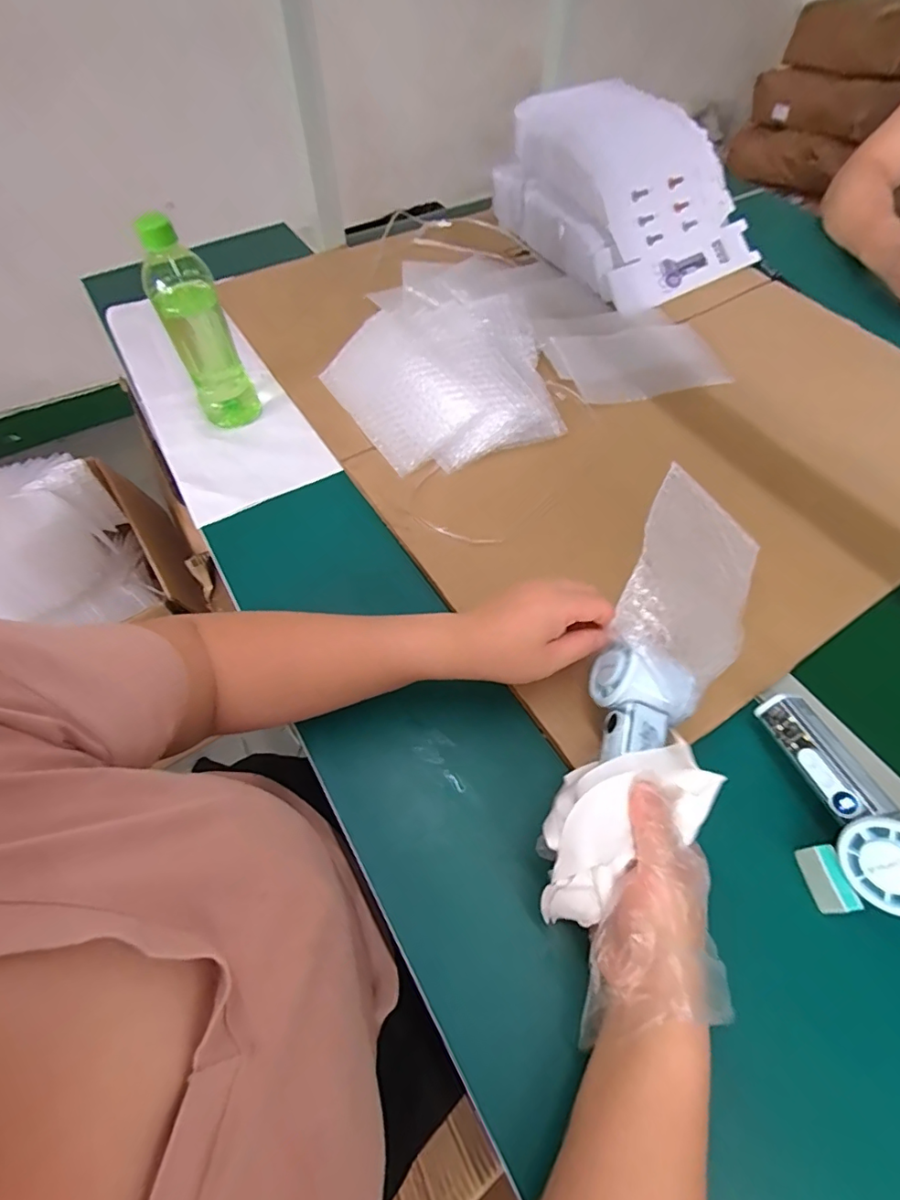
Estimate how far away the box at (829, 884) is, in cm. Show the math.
Endpoints: (810, 847), (844, 914)
Real span ~ 5.3 cm
Span in pixels = sqrt((844 - 810)**2 + (914 - 847)**2) = 75 px
Focal length ~ 520 px
Depth = focal length * real span / span in pixels = 520 * 5.3 / 75 = 36.7 cm
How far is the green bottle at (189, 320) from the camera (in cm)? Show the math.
Endpoints: (145, 213), (248, 424)
Real span ~ 25.5 cm
Span in pixels = sqrt((248 - 145)**2 + (424 - 213)**2) = 235 px
Depth = focal length * real span / span in pixels = 520 * 25.5 / 235 = 56.4 cm
